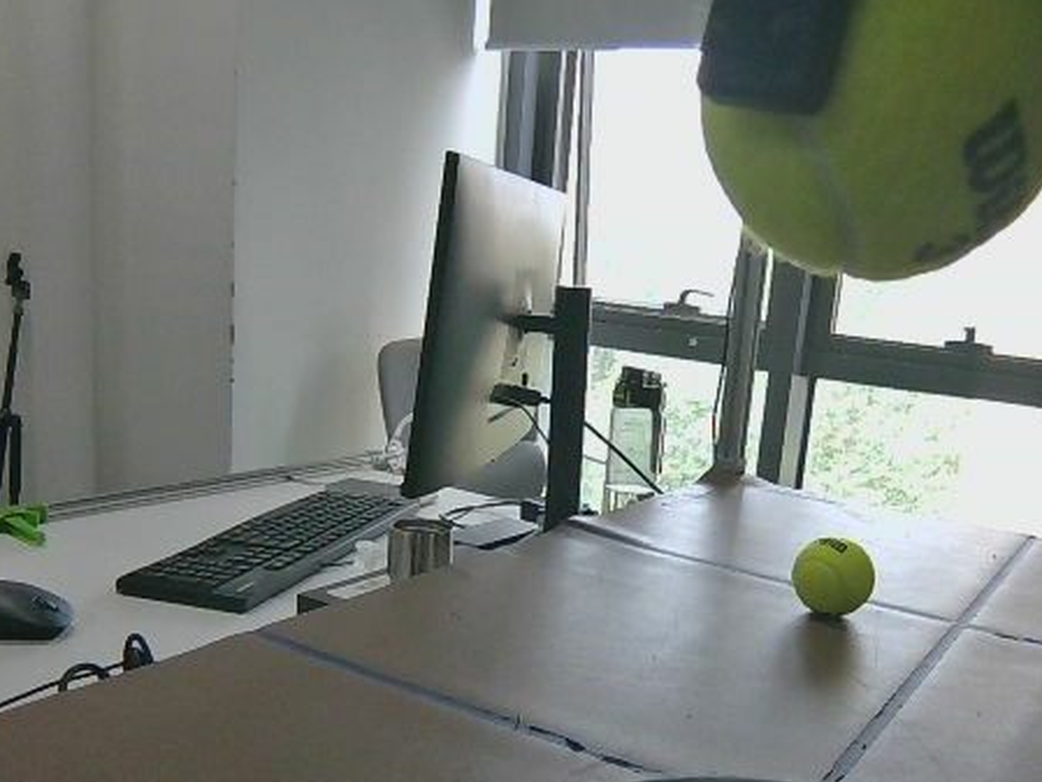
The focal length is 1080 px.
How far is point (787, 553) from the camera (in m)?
1.079
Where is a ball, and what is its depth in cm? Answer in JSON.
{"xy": [831, 569], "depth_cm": 86.9}
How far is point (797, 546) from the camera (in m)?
1.112
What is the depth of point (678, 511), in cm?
121.0
